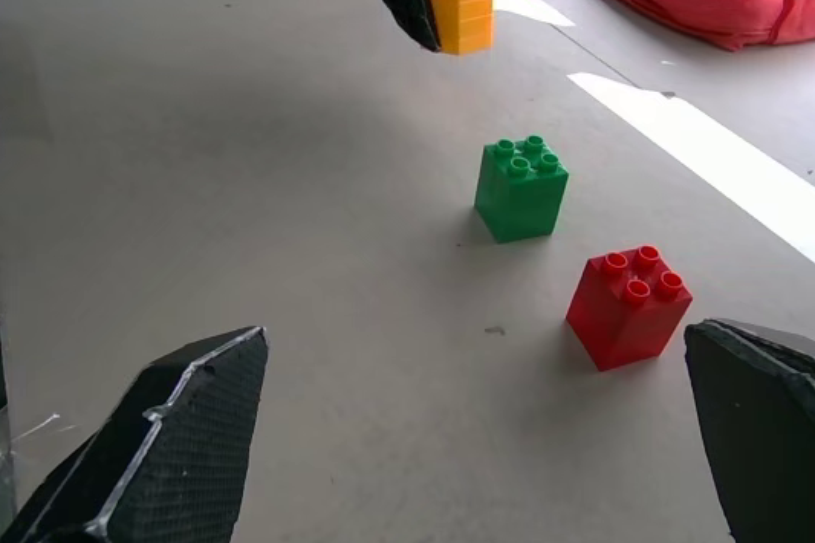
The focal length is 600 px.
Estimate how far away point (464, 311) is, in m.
0.261
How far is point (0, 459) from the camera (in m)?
0.201
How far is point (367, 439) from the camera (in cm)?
21.4
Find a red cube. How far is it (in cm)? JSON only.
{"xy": [627, 308], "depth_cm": 22.1}
